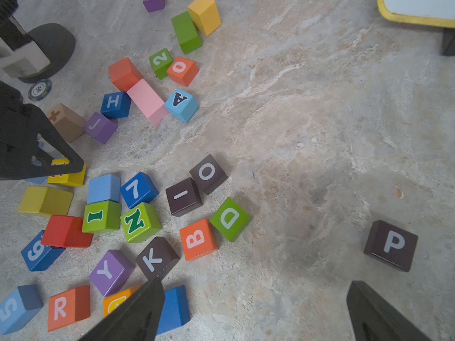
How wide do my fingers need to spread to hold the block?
The block: about 3.5 cm.
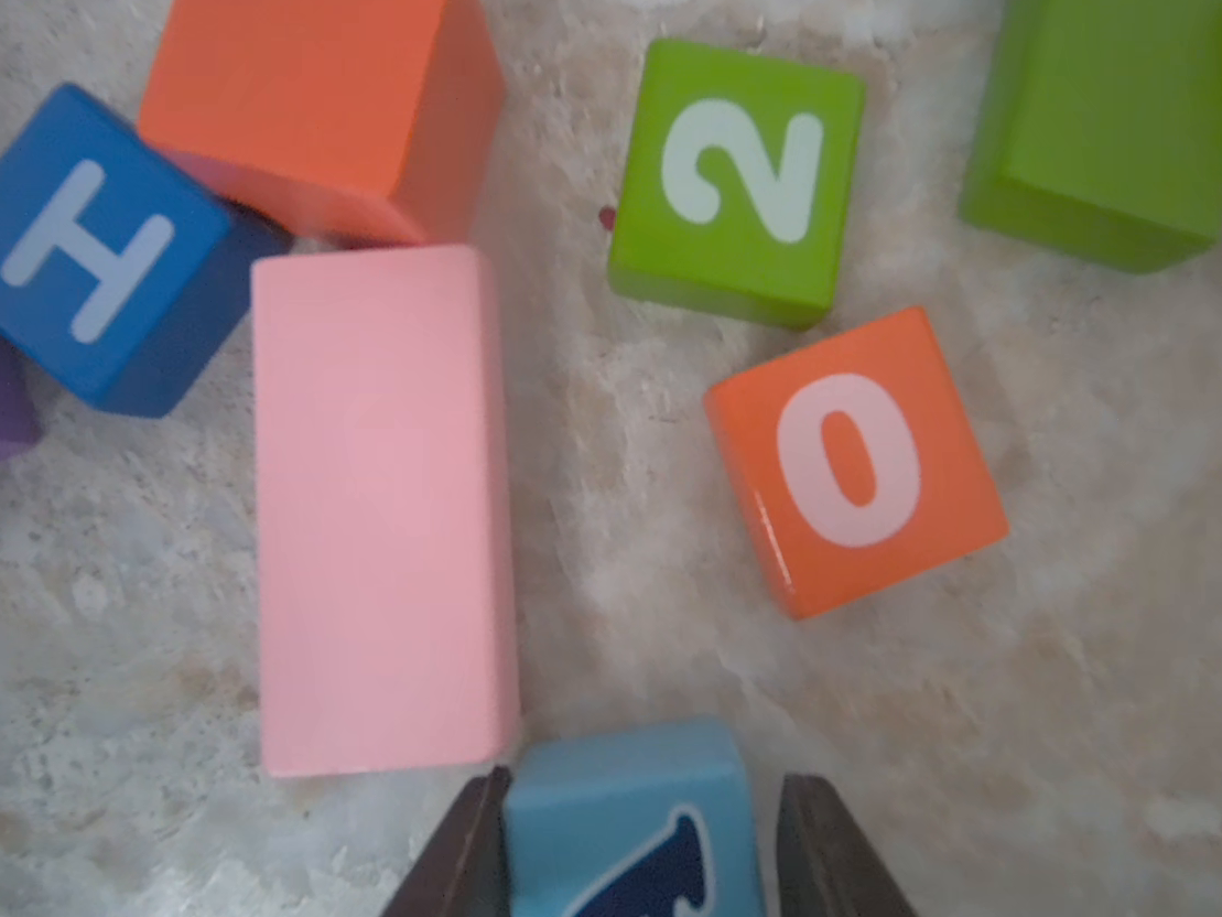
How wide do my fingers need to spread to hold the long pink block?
The long pink block: about 3.2 cm.
